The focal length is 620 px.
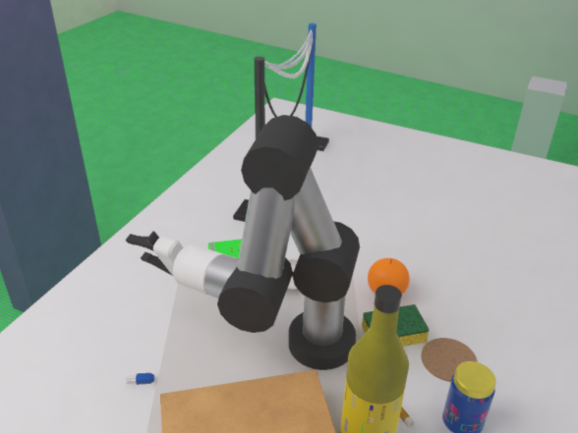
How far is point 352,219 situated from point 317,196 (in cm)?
48.5

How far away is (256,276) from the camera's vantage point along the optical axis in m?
0.841

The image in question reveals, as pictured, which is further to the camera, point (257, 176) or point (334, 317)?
point (334, 317)

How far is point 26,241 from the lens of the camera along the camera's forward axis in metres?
2.019

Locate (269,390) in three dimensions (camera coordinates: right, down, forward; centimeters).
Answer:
(-2.7, 24.9, 88.8)

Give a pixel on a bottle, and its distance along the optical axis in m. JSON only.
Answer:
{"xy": [375, 377], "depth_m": 0.745}

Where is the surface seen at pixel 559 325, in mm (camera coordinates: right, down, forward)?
(474, 191, 1086)

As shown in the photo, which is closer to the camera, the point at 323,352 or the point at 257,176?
the point at 257,176

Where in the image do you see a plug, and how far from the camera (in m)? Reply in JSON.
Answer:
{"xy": [141, 378], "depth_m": 0.963}

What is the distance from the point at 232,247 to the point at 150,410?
1.207 ft

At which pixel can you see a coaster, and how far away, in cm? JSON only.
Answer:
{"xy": [445, 356], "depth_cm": 102.0}

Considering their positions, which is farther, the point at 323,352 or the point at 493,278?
the point at 493,278

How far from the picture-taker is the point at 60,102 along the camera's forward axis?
1988 millimetres

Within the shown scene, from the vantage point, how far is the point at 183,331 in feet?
3.479

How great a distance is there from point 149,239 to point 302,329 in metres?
0.291

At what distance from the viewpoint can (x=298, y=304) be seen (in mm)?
1116

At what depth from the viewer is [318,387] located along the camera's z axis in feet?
2.932

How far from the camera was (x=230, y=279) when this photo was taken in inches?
33.63

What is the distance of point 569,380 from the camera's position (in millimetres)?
990

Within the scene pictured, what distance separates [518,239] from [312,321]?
1.808ft

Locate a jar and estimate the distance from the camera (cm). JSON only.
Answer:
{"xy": [469, 399], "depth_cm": 85.3}
